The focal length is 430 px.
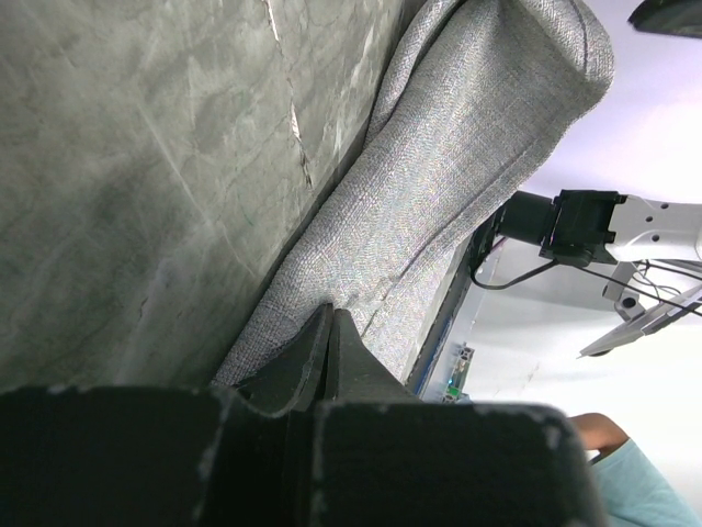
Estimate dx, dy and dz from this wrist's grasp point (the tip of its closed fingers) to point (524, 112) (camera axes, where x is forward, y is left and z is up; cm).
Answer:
(1.8, -7.5, 7.8)

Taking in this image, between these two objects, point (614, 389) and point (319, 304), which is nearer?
point (319, 304)

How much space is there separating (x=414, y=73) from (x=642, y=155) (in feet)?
2.457

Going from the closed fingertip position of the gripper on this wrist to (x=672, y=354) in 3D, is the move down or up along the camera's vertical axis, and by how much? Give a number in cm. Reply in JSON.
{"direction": "down", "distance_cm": 21.6}

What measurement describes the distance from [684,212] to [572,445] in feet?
1.689

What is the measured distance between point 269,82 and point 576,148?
820 mm

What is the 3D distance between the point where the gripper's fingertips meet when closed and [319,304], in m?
0.017

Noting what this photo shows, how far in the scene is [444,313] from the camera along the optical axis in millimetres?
458

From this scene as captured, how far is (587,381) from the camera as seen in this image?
1.337m

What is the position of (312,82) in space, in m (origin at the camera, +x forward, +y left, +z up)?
(0.105, 0.009, 0.045)

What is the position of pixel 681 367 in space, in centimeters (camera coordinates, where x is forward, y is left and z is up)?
(114.3, -89.5, -27.2)

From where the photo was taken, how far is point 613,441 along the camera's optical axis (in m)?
0.570

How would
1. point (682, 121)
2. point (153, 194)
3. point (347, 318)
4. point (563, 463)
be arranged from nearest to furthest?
point (563, 463), point (153, 194), point (347, 318), point (682, 121)

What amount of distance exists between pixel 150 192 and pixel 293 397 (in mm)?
42

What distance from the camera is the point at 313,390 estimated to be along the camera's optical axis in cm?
8.1

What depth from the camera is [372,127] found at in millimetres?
146

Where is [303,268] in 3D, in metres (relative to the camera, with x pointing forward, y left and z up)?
(0.121, 0.013, -0.001)

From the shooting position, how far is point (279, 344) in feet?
0.382

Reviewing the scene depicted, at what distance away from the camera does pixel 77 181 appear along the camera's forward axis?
0.198 feet

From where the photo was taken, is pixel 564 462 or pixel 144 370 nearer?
pixel 564 462

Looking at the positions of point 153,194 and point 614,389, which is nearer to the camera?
point 153,194

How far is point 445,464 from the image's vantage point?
3.0cm

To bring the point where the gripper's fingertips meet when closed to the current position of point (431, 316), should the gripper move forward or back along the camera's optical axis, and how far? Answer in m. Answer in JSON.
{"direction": "forward", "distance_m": 0.248}

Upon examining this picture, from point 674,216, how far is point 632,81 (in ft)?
1.069

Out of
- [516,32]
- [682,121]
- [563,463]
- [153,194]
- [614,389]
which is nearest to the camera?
[563,463]

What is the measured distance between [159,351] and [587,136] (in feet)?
2.740

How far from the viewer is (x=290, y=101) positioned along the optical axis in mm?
100
